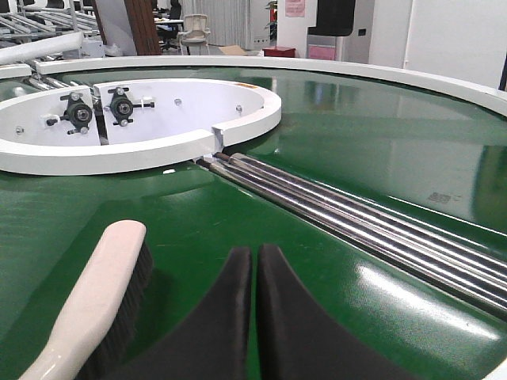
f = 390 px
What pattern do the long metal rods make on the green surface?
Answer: Parallel stripes
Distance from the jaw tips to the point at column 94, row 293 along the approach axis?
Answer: approximately 126mm
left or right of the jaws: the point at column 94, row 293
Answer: left
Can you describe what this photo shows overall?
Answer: A glossy green surface with a raised white rim holds a white tray of small metal parts and a set of long, thin metal rods. A pale-topped object with a dark underside sits in the near left corner. White cabinets and some other furniture are visible in the background.
